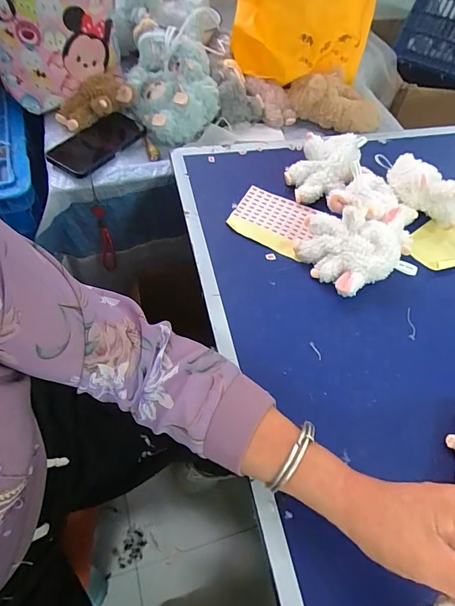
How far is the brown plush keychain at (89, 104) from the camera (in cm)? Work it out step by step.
Opposite edges: (56, 119), (126, 82)
Physical span ≈ 13.4 cm
Span in the image = √((126 − 56)² + (119 − 82)²) = 79 px
Focal length ≈ 400 px
Distance = focal length × physical span ÷ span in the image = 400 × 13.4 ÷ 79 = 67.8 cm
